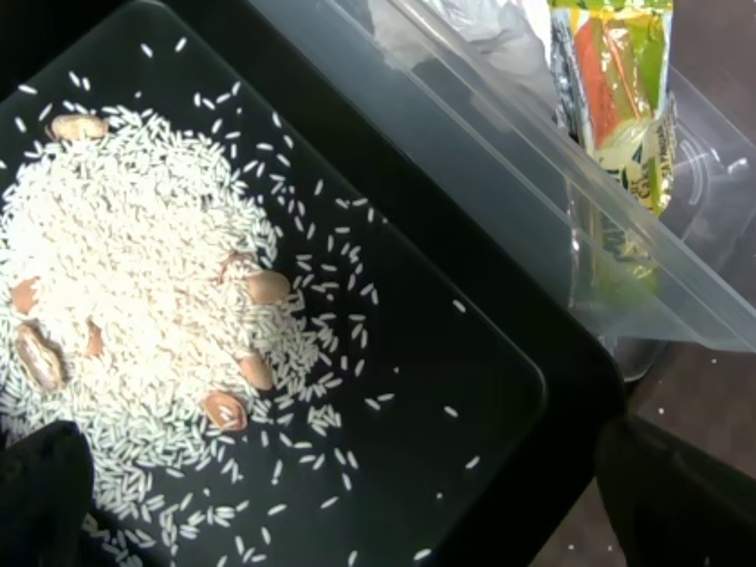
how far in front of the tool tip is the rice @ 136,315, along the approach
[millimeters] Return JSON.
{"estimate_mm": 118}
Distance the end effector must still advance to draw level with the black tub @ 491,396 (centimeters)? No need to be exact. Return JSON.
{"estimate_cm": 12}
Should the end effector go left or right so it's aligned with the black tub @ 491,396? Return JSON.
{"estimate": "right"}
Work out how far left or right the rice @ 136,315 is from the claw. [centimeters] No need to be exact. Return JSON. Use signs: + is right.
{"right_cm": -8}
